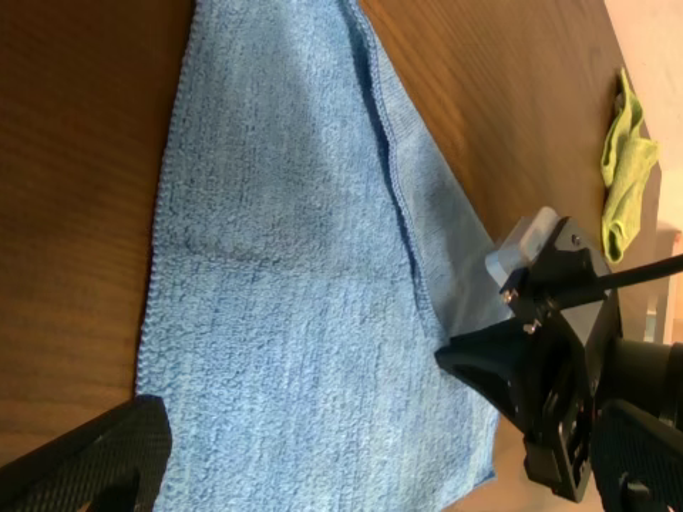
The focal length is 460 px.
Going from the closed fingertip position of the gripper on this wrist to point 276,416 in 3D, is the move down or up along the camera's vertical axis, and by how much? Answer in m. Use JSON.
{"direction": "down", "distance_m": 0.038}

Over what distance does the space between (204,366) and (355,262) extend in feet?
0.303

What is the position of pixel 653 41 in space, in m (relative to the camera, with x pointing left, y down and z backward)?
(-0.446, -0.306, -0.623)

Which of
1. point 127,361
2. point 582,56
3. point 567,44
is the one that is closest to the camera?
point 127,361

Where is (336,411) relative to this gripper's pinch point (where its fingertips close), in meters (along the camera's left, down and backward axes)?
(0.008, 0.047, -0.144)

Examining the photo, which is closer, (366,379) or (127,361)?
(127,361)

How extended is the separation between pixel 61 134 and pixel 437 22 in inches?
9.17

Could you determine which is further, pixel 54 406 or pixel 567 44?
pixel 567 44

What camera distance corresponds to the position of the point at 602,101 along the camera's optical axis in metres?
0.580

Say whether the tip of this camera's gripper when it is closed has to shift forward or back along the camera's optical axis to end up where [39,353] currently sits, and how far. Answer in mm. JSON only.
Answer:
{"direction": "forward", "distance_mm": 51}

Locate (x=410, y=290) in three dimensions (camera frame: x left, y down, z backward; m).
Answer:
(-0.042, 0.021, -0.280)

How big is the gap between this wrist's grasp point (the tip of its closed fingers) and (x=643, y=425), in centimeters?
5.0

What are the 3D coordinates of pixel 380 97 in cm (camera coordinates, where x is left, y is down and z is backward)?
(-2.1, -8.4, -24.4)

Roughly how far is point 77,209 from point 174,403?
0.077 metres

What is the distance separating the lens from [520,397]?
221mm

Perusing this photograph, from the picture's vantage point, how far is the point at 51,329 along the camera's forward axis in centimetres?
14.8

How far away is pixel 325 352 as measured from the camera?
23.1cm

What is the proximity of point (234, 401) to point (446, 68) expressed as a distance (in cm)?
24.0

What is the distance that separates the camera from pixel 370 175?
0.248 metres

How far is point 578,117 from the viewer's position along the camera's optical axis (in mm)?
509

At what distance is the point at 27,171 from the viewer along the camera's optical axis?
0.141 metres

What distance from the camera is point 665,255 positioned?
107.9 cm

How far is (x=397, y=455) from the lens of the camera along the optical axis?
11.09 inches

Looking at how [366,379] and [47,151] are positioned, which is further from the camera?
[366,379]

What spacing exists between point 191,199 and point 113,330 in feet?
0.175

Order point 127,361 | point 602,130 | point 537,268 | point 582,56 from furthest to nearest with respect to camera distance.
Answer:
point 602,130 > point 582,56 > point 537,268 > point 127,361

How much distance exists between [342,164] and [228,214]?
0.070 metres
